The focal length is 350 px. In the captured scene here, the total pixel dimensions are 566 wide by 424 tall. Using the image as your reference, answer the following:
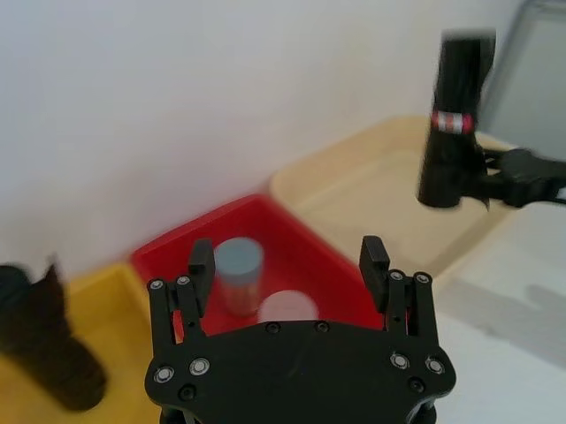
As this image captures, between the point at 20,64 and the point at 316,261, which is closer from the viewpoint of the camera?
the point at 20,64

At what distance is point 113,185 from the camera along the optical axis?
0.34 meters

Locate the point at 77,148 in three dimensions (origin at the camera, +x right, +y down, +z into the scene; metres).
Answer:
(-0.182, -0.059, 0.305)

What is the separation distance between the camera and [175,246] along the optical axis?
1.330ft

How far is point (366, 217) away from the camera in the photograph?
529 millimetres

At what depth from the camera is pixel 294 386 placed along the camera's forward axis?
9.3 centimetres

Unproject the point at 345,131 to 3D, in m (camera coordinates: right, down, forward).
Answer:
(0.096, -0.132, 0.542)

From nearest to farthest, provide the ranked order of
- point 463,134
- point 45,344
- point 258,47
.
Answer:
1. point 45,344
2. point 463,134
3. point 258,47

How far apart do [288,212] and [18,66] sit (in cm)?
28.6

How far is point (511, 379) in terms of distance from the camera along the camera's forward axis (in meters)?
0.35

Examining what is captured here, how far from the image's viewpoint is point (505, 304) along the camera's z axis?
41.3 centimetres

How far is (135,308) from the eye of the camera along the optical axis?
0.40 metres

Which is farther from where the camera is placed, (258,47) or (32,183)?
(258,47)

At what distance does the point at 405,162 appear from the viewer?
64.3 centimetres

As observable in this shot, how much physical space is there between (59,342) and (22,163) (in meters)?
0.15

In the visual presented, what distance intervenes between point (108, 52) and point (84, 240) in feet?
0.60

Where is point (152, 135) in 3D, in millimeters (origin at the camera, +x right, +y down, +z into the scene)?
(-129, -80, 344)

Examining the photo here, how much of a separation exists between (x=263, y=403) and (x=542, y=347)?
41.2cm

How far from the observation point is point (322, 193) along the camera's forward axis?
0.56 metres

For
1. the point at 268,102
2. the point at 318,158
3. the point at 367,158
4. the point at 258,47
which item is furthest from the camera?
the point at 367,158

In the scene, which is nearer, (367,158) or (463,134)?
(463,134)

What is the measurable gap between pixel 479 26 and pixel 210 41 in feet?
1.85

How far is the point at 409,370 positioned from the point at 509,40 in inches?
34.94
